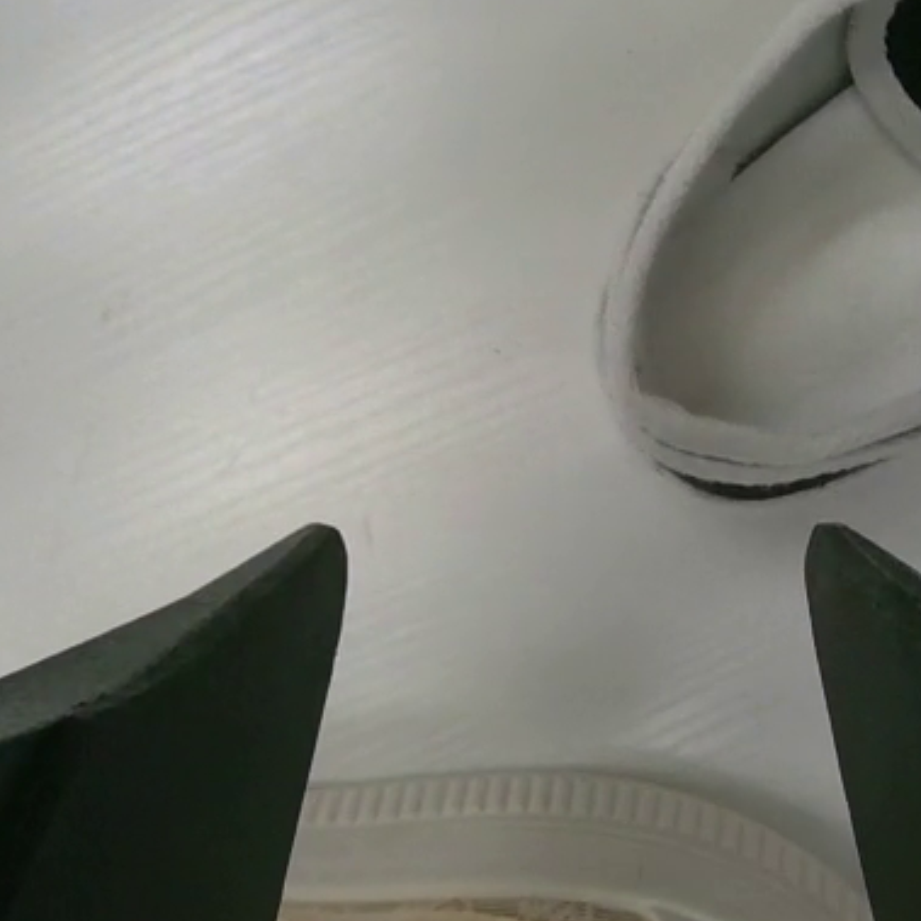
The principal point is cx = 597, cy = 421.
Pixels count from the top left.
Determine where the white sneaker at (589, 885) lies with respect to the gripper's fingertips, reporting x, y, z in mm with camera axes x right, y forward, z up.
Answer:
[2, 48, -76]
